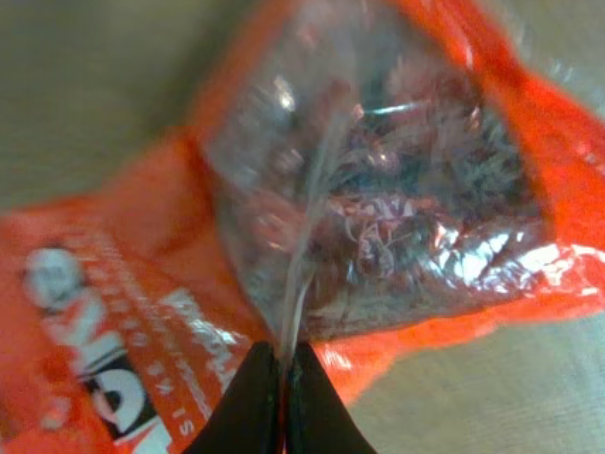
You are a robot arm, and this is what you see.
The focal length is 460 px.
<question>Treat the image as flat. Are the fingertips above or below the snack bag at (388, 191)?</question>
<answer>below</answer>
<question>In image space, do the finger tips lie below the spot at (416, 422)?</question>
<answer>no</answer>
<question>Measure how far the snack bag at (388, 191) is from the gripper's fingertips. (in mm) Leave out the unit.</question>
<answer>58</answer>
